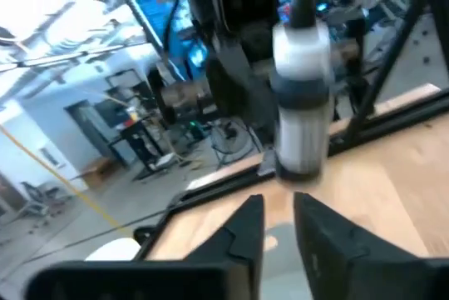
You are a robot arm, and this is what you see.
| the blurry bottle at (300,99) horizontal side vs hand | right |
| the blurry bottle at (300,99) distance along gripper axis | 40 mm |
